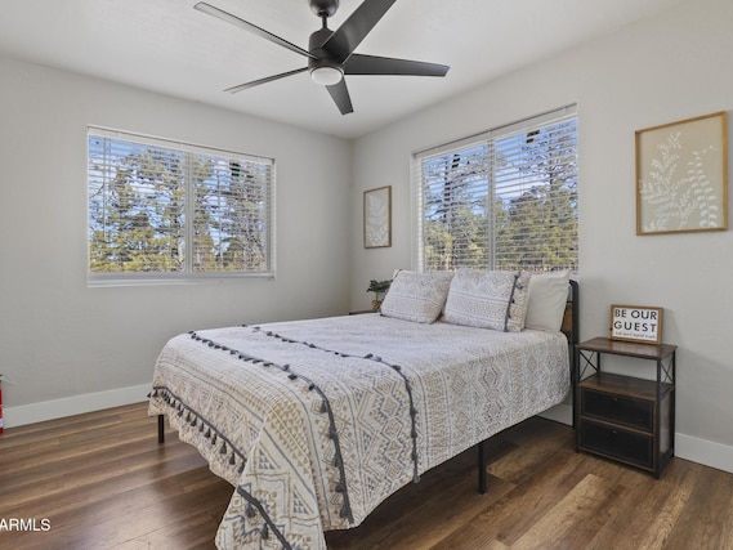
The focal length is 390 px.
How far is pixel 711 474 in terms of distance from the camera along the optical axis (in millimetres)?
2121

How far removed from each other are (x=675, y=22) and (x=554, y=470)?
8.89ft

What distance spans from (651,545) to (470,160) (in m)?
2.88

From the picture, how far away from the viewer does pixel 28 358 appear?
9.68 feet

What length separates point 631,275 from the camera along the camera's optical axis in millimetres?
2515

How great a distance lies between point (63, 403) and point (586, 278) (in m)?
4.01

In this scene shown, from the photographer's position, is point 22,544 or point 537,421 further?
point 537,421

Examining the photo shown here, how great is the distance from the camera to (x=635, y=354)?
84.6 inches

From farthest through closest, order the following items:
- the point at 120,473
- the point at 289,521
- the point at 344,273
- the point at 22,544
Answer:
the point at 344,273, the point at 120,473, the point at 22,544, the point at 289,521

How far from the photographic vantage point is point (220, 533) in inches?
50.5

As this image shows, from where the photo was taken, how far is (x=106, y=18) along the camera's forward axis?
241 cm

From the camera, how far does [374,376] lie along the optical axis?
162cm

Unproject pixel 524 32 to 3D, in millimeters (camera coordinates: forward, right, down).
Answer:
(2569, 1036, -1582)

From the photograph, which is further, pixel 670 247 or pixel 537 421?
pixel 537 421

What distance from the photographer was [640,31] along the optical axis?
2460 millimetres

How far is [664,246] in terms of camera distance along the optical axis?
2.38 m

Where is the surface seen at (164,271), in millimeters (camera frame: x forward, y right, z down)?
(3560, -1815, -35)

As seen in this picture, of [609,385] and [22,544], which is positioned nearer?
[22,544]

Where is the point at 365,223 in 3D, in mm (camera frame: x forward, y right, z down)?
(4594, -13, -600)

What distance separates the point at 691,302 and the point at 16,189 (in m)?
4.54

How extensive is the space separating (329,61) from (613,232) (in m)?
2.08

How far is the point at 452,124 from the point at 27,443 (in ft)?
13.2

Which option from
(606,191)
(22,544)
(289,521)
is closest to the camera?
(289,521)
